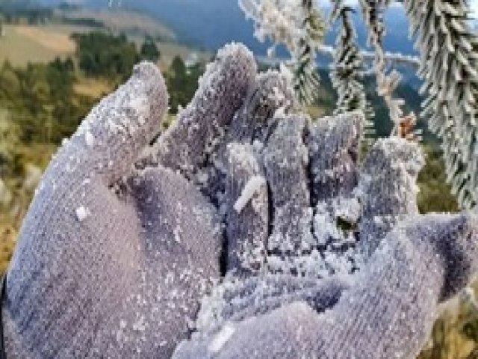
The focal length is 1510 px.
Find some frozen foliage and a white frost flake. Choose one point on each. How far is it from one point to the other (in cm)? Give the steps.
Frozen foliage: at (348, 66), depth ≈ 86.2 cm
White frost flake: at (249, 192), depth ≈ 77.7 cm
Difference in the image plane ≈ 9.1 cm
Depth difference = 86.2 - 77.7 = 8.5 cm
Distance = √(difference in the image plane² + depth difference²) = √(9.1² + 8.5²) = 12.5 cm
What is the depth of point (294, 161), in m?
0.778
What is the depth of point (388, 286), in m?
0.679
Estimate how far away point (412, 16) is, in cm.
72.3
